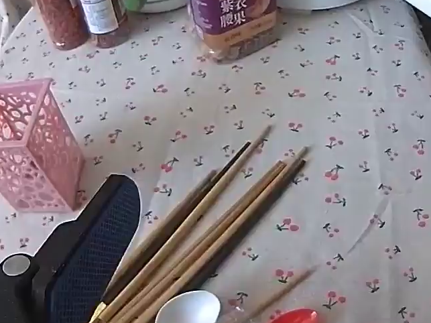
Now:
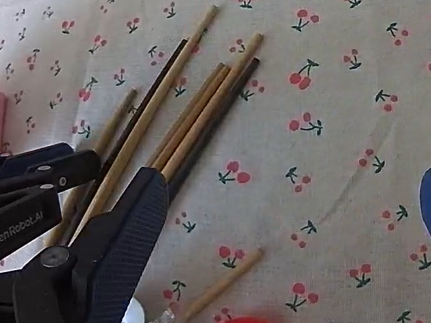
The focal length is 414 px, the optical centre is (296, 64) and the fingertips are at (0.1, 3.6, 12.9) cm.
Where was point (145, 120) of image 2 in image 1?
[218, 188]
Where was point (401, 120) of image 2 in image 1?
[394, 200]
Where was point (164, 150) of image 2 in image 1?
[237, 209]
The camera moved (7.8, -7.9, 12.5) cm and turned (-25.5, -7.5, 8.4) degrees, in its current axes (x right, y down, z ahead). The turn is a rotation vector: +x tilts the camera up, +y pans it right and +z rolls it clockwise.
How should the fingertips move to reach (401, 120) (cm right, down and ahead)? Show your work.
In image 1: (394, 200)
Lens distortion: too large to triangulate
Depth ≈ 20.5 cm
Right of the camera = (x - centre x) × depth / focal length = (401 - 296) × 20.5 / 414 = 5.2 cm
Down from the camera = (y - centre y) × depth / focal length = (120 - 64) × 20.5 / 414 = 2.8 cm
From the fingertips = (right, down, depth) - fingertips = (5.2, 2.8, 20.5) - (0.1, 3.6, 12.9) = (5.1, -0.8, 7.6) cm
Between the fingers? no
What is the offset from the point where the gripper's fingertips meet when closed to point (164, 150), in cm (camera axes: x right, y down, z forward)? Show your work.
In image 1: (237, 209)
Lens distortion: small
With the camera's turn undone = (237, 209) rotated by (25.5, 7.5, -8.4) degrees = (301, 22)
Shift in x = 301 - 164 = 137 px
Pixels from centre = 301 - 296 = 5 px
Depth = (focal length × move right - pixels from centre × move ahead) / shift = (414 × 7.8 - 5 × 12.5) / 137 = (3229.2 - 62.5) / 137 = 3166.7 / 137 = 23.1 cm
Right of the camera ≈ -7.8 cm
Down from the camera ≈ 5.1 cm
From the fingertips = (right, down, depth) - fingertips = (-7.8, 5.1, 23.1) - (0.1, 3.6, 12.9) = (-7.9, 1.5, 10.2) cm
Between the fingers? no
